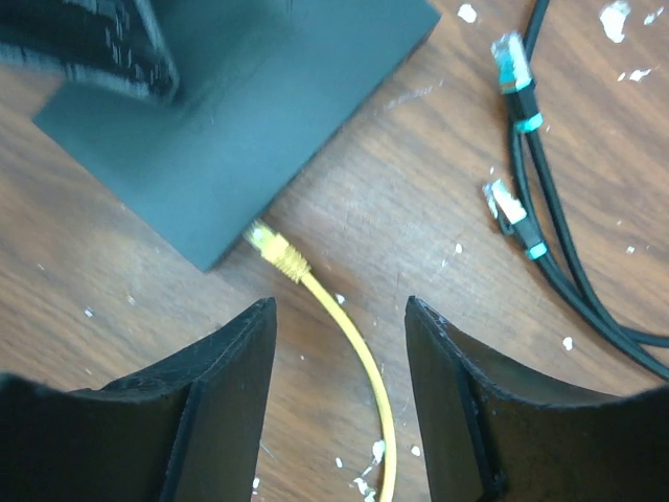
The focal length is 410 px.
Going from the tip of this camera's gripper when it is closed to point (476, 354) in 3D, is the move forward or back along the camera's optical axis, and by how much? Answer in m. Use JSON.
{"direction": "back", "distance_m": 0.056}

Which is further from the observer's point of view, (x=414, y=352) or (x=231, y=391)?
(x=414, y=352)

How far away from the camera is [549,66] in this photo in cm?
21.4

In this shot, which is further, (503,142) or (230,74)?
(503,142)

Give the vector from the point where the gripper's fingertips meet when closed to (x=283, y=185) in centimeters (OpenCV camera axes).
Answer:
(-2.5, -5.0, 3.6)

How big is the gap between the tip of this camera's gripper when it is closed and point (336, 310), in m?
0.058

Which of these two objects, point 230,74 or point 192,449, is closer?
point 192,449

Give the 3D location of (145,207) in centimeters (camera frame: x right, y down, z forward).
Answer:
(-8.7, -2.2, 18.0)

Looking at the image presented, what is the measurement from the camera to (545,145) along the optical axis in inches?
8.54

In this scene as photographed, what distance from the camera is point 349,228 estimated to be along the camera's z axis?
8.37 inches

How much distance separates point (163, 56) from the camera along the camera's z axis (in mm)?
152

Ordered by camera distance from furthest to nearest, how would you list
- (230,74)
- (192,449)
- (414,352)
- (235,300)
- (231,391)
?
(235,300) > (230,74) > (414,352) > (231,391) > (192,449)

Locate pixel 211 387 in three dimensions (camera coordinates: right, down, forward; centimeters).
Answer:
(-2.6, 2.5, 8.0)

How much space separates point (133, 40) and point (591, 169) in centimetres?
22.3

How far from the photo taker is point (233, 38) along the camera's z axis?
0.586ft

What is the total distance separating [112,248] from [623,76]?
0.282 m

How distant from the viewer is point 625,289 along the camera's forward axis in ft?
0.739

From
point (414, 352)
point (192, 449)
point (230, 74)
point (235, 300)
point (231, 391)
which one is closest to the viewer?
point (192, 449)

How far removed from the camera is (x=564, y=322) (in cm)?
22.4

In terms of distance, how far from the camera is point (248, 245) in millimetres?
209

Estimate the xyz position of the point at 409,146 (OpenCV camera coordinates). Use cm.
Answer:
(3.4, -5.7, 21.2)

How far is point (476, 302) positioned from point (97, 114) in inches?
7.92

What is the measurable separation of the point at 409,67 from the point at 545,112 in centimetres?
7.6

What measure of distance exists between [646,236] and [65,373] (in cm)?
31.8

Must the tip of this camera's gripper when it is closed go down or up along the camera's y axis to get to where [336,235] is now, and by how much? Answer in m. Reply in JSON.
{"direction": "up", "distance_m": 0.029}

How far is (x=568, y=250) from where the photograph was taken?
211mm

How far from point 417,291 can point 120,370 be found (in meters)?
0.159
